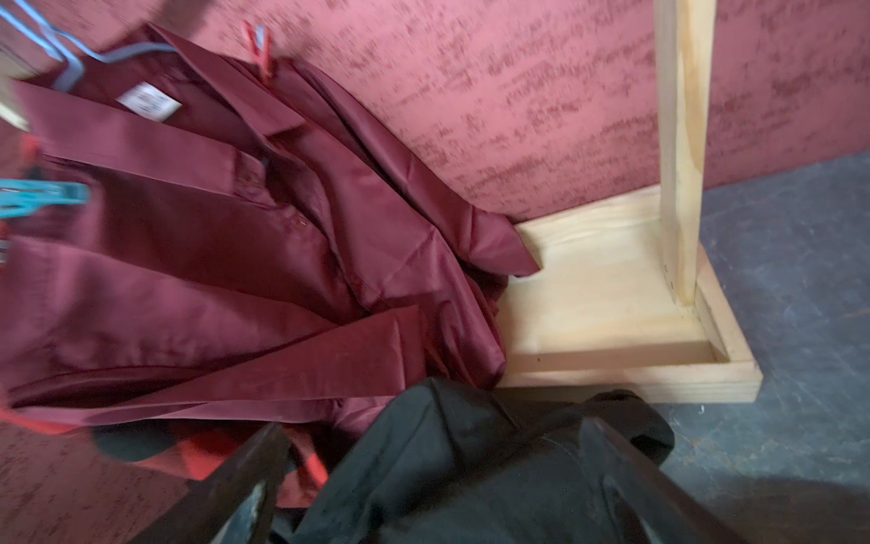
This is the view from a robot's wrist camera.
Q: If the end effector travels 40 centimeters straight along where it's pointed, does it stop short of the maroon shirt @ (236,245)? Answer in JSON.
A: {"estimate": false}
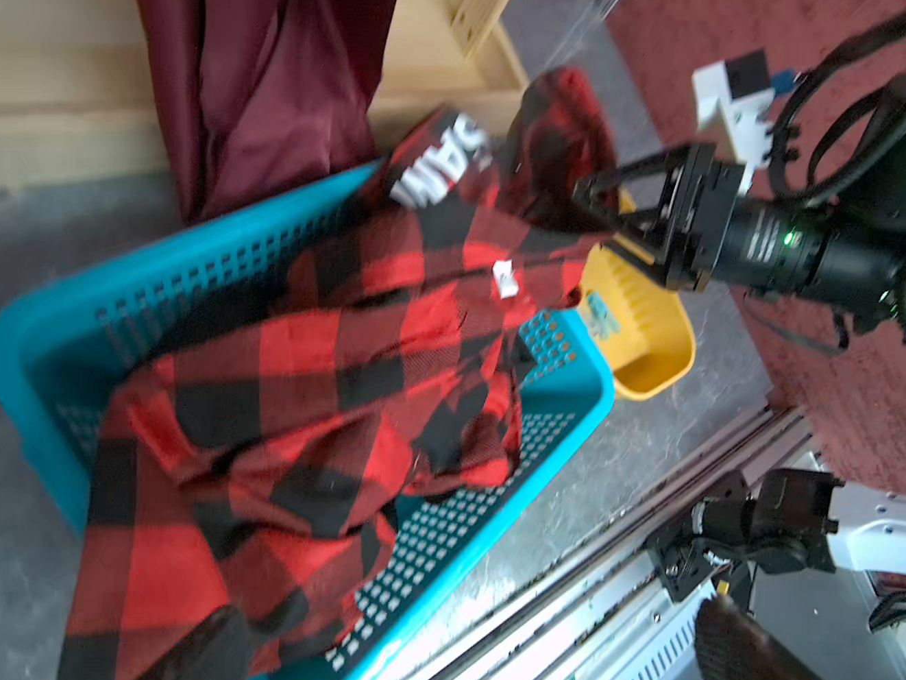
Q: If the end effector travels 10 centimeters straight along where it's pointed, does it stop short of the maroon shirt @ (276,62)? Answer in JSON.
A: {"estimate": true}
